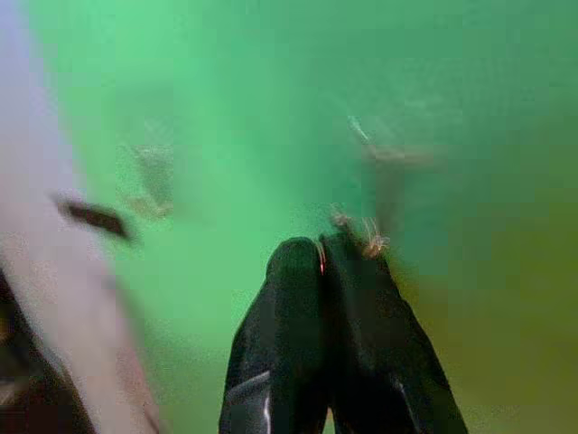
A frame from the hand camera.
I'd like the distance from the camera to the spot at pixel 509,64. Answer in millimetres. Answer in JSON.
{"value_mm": 66}
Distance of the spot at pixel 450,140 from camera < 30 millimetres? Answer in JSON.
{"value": false}
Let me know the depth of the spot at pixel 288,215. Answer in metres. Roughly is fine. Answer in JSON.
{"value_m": 0.11}
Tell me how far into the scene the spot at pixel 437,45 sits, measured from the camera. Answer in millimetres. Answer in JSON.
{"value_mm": 72}
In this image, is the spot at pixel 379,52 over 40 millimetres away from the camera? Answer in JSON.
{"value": true}
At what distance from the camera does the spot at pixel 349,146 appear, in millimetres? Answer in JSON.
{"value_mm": 92}
